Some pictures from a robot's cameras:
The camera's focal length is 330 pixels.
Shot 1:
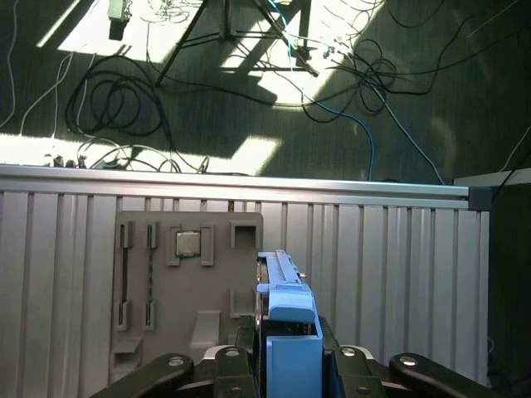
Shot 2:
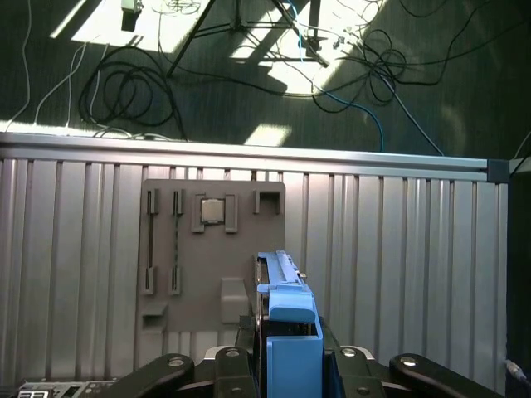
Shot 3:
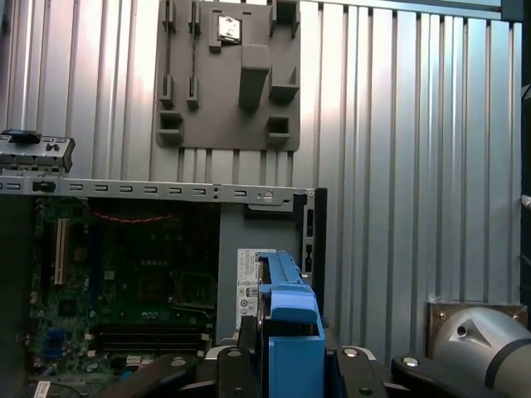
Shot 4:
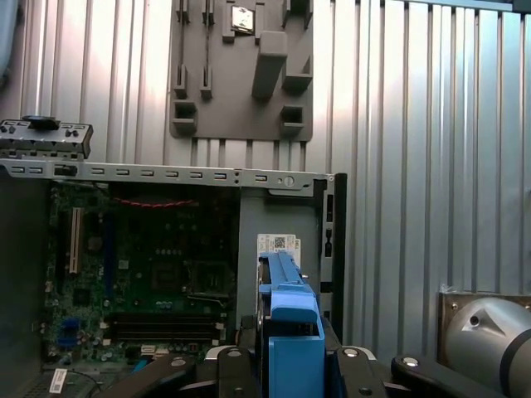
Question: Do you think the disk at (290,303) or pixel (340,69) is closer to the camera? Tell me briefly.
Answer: Closer: the disk at (290,303)

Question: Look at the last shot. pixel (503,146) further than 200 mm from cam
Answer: Yes

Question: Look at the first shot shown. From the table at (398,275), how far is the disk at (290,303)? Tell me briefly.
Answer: Roughly 444 mm.

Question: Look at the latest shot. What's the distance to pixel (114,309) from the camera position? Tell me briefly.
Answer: Roughly 438 mm.

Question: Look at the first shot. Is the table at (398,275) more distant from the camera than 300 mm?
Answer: Yes

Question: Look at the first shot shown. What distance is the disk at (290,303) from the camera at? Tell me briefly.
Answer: Maybe 123 mm.

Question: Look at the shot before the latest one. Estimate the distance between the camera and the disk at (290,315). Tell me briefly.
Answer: 118 mm from the camera.

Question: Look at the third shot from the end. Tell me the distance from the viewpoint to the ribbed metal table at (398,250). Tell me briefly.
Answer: Estimated at 515 mm.

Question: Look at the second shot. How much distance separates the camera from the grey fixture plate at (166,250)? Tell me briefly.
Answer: Looks like 468 mm.

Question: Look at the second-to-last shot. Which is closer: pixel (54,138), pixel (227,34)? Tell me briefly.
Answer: Going with pixel (54,138).

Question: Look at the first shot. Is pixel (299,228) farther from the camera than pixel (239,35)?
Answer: No

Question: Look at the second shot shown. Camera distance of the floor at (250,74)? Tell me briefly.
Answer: Approximately 1352 mm.

